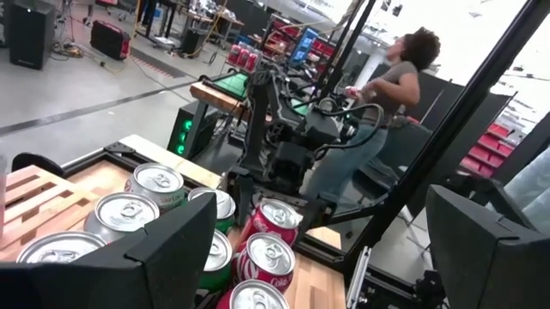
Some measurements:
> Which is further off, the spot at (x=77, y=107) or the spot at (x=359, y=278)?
Between the spot at (x=77, y=107) and the spot at (x=359, y=278), the more distant from the lens is the spot at (x=77, y=107).
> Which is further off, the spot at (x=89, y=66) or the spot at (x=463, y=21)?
Between the spot at (x=89, y=66) and the spot at (x=463, y=21), the more distant from the lens is the spot at (x=463, y=21).
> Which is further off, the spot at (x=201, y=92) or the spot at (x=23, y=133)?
Between the spot at (x=201, y=92) and the spot at (x=23, y=133), the more distant from the lens is the spot at (x=23, y=133).
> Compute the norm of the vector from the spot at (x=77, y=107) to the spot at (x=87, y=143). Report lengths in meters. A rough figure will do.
Going straight from the spot at (x=77, y=107) to the spot at (x=87, y=143) covers 0.6 m.
